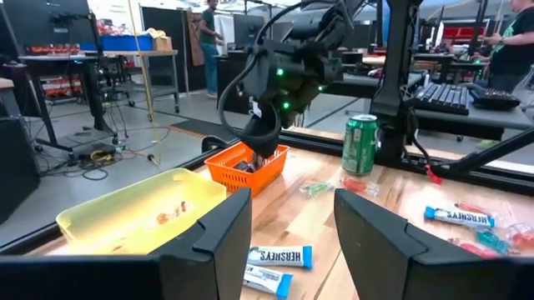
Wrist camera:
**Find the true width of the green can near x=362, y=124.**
6 centimetres.

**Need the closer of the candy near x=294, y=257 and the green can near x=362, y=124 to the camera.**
The candy.

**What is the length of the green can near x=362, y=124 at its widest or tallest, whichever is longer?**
13 centimetres.

